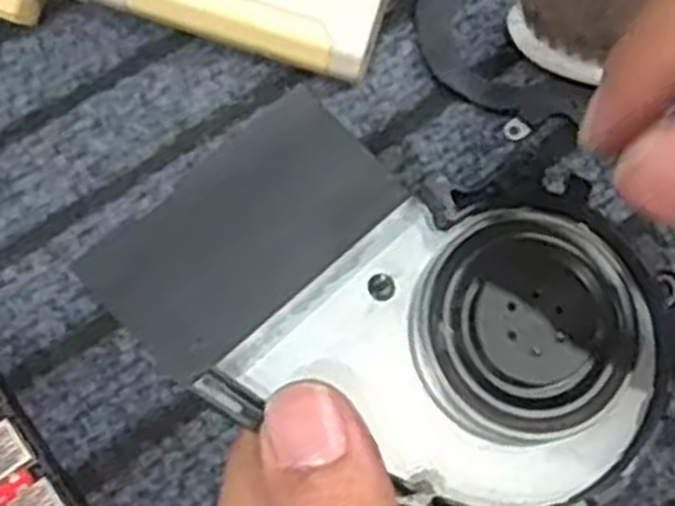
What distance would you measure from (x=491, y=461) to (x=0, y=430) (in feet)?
0.42

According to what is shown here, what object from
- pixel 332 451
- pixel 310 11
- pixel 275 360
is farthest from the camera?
pixel 310 11

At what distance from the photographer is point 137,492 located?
27.1cm

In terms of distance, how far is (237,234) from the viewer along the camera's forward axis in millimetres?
209

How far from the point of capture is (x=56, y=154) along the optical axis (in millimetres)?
314

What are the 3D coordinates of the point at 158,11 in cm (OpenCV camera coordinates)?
(-5.4, -7.4, 30.7)

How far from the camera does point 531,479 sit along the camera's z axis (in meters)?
0.20

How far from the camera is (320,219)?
214 millimetres

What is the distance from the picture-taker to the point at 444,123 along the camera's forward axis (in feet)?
1.02

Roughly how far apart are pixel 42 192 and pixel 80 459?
8.4 cm

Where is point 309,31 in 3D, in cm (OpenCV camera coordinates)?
(-0.8, -6.7, 29.9)

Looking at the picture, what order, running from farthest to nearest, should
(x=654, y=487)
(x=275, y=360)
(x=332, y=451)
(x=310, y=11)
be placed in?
(x=310, y=11), (x=654, y=487), (x=275, y=360), (x=332, y=451)

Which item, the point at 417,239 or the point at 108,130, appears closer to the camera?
the point at 417,239

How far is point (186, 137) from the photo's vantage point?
1.030 feet

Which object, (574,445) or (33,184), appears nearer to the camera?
(574,445)

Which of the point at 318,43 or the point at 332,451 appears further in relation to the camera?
the point at 318,43

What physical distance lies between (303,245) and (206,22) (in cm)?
12.0

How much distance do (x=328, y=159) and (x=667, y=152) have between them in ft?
0.26

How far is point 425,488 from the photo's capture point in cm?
20.1

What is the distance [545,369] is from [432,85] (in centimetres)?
13.9

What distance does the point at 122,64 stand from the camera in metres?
0.33

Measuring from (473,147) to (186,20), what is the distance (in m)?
0.10

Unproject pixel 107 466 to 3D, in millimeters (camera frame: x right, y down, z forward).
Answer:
(-62, 58, 274)
